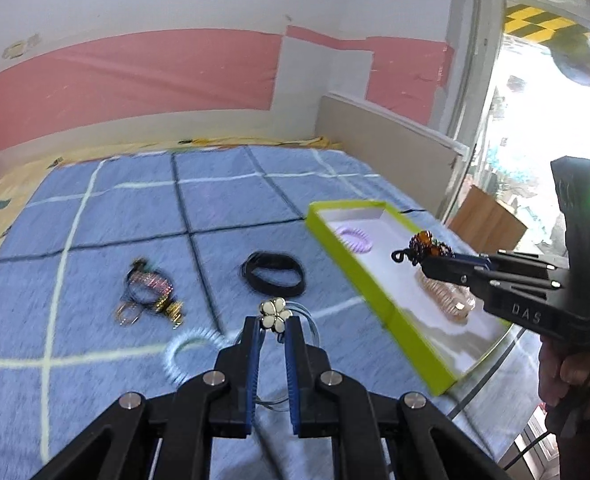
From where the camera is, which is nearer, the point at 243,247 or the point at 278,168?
the point at 243,247

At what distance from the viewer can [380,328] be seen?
25.0 cm

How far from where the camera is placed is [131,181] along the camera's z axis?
39.6 cm

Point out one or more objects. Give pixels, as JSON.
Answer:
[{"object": "flower hair tie", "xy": [274, 314]}]

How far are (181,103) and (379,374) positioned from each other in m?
1.437

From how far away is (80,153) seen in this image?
1.051 metres

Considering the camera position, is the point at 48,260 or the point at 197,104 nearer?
the point at 48,260

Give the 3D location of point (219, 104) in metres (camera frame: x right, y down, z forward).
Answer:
(-0.385, -0.724, 1.287)

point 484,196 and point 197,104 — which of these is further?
point 197,104

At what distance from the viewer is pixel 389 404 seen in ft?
0.214

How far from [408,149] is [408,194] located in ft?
0.605

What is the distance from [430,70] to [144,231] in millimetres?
1161

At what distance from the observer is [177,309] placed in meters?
0.211

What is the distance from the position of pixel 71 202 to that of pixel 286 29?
1.409m

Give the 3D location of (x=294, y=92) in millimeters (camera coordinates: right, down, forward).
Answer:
(10, -847, 1408)

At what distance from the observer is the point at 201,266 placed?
27.3cm

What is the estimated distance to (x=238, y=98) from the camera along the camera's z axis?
1.312m

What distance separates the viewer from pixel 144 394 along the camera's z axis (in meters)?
0.151
